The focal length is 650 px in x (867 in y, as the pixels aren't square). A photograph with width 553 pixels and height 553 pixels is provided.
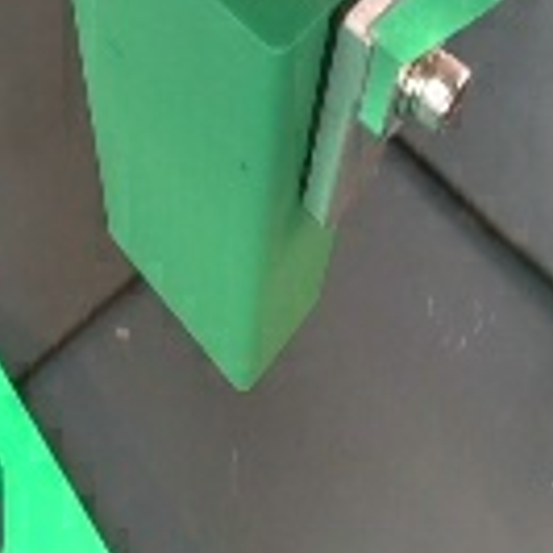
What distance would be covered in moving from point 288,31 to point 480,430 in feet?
0.840

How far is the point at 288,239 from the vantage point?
0.157 m

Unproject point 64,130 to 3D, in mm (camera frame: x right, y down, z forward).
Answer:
(-105, -54, 310)

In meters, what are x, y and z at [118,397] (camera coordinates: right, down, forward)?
(-0.079, 0.045, 0.320)

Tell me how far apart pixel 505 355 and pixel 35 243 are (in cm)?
23.9

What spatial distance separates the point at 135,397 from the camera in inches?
12.65

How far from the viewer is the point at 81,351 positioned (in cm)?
32.8

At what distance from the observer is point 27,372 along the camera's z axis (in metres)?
0.315

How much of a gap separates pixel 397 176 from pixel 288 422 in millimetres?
136

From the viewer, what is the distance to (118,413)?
12.45 inches

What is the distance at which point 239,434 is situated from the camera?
31.9cm

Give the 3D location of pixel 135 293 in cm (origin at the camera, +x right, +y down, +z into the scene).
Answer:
(-7.6, 0.7, 34.6)

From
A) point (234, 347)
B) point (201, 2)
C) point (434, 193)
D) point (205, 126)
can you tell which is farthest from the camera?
point (434, 193)

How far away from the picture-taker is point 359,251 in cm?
37.0

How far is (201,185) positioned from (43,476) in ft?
0.475

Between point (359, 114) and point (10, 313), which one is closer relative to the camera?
point (359, 114)

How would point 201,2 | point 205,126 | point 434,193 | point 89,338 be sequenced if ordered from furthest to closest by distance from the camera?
point 434,193 → point 89,338 → point 205,126 → point 201,2

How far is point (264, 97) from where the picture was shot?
11.7cm

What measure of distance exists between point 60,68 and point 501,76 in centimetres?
23.7

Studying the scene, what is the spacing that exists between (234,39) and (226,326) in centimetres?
8.0

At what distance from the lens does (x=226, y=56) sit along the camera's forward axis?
11.8 centimetres

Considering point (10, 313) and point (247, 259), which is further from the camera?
point (10, 313)
